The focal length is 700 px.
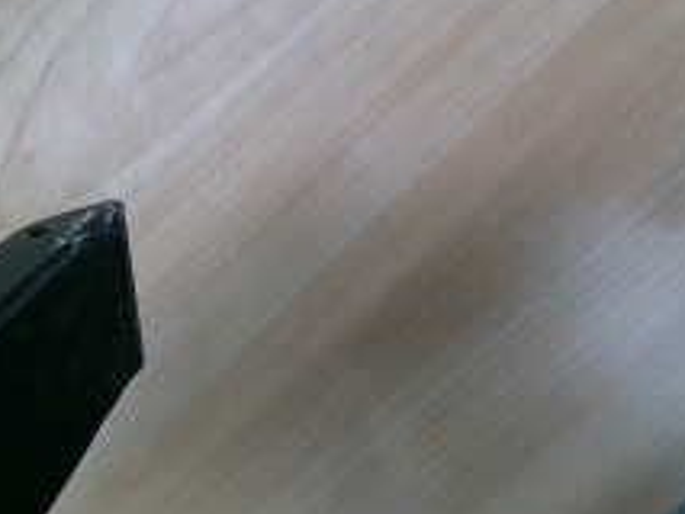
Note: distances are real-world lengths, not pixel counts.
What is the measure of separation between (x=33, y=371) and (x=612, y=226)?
92 mm

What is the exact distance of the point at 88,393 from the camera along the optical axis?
82 mm

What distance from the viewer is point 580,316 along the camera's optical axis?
0.12 metres

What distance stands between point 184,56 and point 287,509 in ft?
0.29

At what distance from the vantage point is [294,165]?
12.3 centimetres

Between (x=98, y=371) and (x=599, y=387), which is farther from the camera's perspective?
(x=599, y=387)

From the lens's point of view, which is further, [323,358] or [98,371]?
[323,358]

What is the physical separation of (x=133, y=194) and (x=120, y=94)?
1.7 centimetres

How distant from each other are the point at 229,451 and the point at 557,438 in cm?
6.2

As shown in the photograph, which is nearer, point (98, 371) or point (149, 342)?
point (98, 371)

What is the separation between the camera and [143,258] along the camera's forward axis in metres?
0.13

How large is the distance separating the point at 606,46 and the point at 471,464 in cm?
8.0

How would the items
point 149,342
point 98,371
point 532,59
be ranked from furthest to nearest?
point 149,342, point 532,59, point 98,371

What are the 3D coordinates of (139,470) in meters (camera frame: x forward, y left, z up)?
(0.141, 0.039, -0.041)

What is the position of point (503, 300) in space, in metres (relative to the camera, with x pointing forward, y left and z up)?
(0.124, -0.029, -0.008)

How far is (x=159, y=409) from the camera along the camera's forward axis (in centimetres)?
13.7

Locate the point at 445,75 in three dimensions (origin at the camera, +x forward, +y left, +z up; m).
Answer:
(0.116, -0.018, 0.031)

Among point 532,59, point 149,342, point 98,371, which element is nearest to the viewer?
point 98,371

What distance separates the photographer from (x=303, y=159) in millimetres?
122

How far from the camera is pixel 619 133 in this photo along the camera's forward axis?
4.52 inches

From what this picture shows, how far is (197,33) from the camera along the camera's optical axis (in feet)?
0.39

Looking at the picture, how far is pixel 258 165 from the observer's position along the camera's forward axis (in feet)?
0.40

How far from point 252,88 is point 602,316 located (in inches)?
2.91
